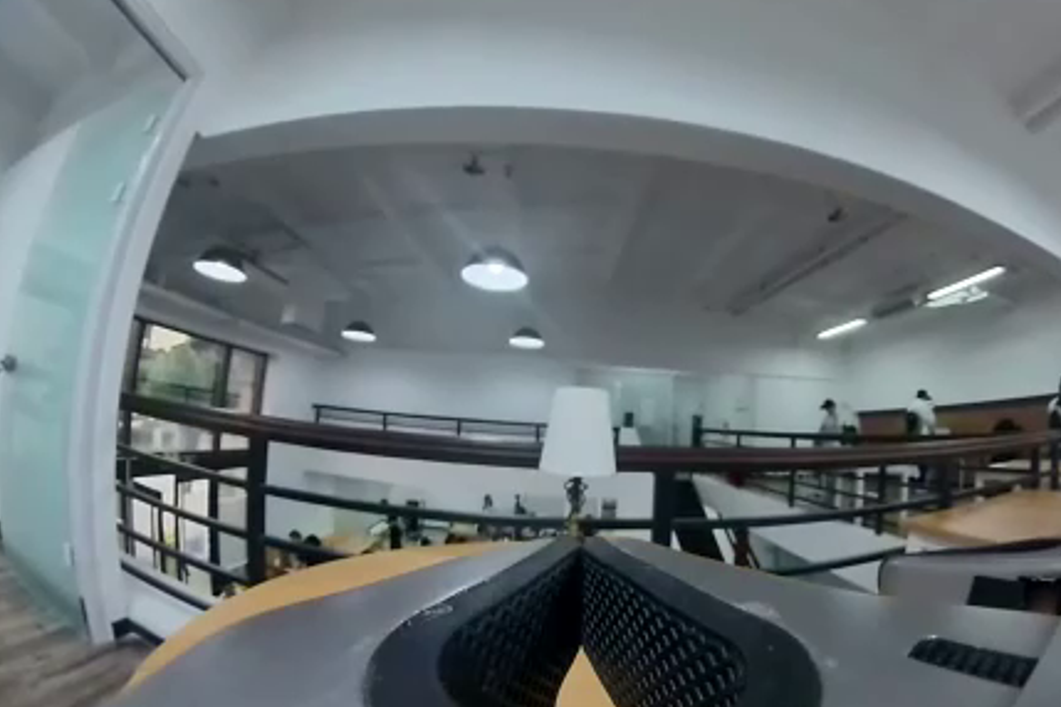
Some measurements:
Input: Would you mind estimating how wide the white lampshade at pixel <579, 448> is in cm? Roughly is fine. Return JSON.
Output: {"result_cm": 13}
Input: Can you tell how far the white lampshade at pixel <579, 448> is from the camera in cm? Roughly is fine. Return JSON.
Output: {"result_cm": 70}
